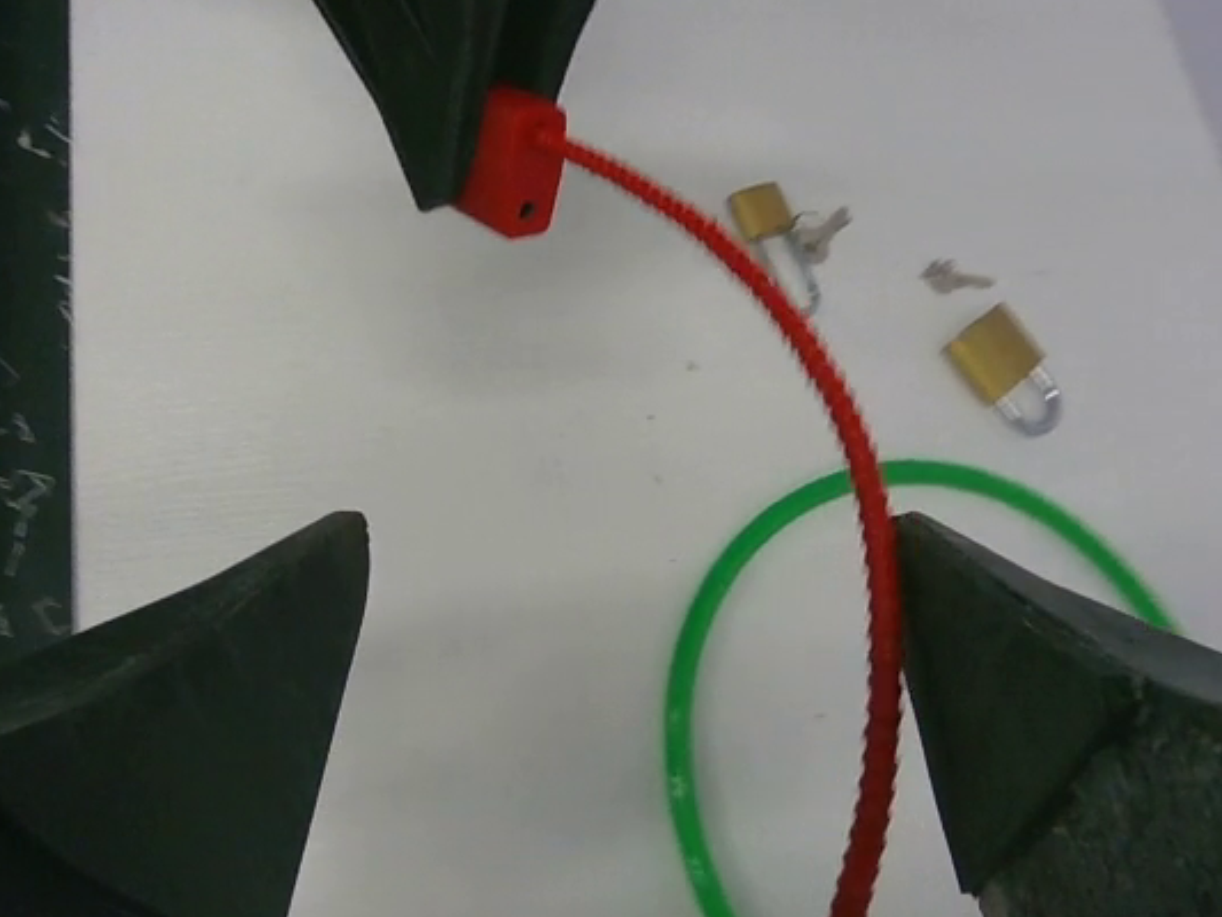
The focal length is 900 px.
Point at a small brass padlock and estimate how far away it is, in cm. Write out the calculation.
Location: (996, 356)
Endpoints: (971, 323), (1051, 430)
Size in the image = sqrt((1051 - 971)^2 + (430 - 323)^2) = 134 px
Physical size ≈ 7.4 cm
Depth = focal length * physical size / size in the image = 900 * 7.4 / 134 = 49.7 cm
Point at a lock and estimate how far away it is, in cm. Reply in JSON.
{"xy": [762, 214], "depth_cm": 46.5}
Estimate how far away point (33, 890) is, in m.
0.068
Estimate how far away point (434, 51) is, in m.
0.205
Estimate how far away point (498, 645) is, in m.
0.370
